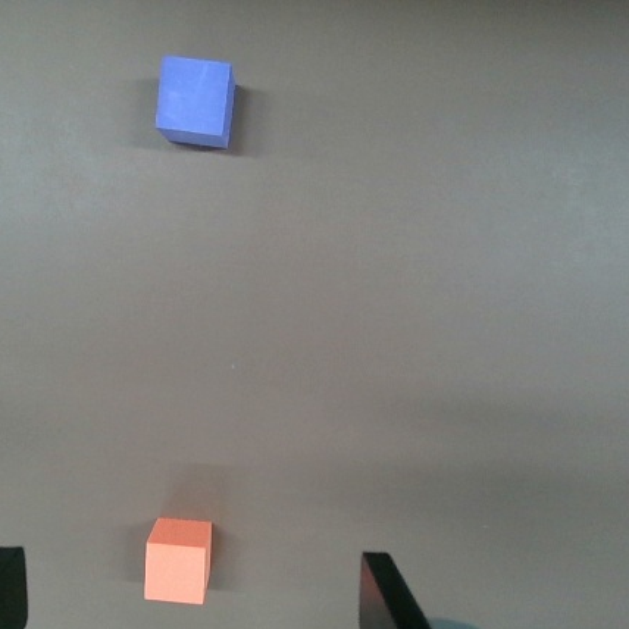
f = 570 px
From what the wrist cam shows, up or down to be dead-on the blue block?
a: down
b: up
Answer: b
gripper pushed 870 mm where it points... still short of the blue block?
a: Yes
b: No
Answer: b
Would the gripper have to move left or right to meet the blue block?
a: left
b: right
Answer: a
